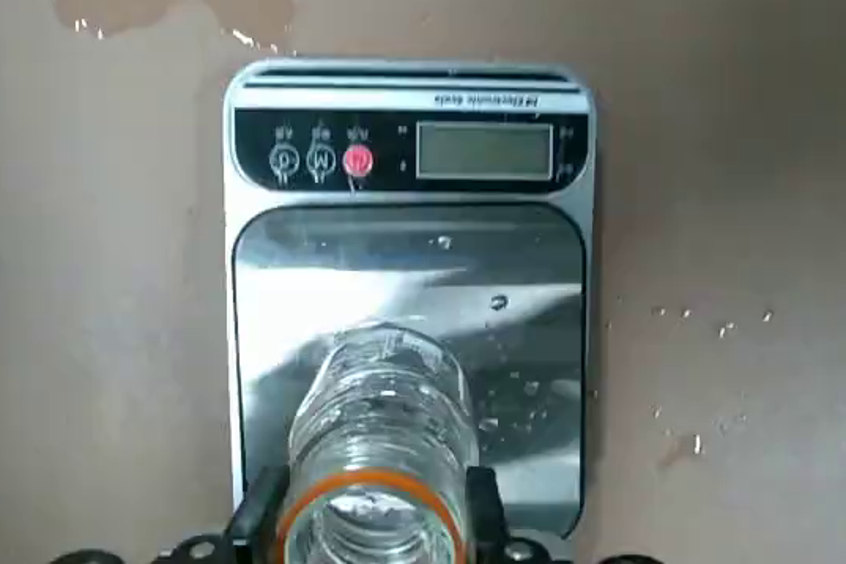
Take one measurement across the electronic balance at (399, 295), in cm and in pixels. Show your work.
True size ≈ 14.6 cm
Edges: (228, 292), (592, 300)
Size in pixels = √((592 − 228)² + (300 − 292)²) = 364 px
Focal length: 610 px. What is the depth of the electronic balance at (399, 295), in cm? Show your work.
Distance from the camera = focal length × true size ÷ size in pixels = 610 × 14.6 ÷ 364 = 24.5 cm
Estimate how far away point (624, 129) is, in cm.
26.1
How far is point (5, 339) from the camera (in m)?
0.265
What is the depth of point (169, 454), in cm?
27.2
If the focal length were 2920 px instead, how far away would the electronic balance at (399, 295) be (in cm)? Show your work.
Distance from the camera = focal length × true size ÷ size in pixels = 2920 × 14.6 ÷ 364 = 117.1 cm
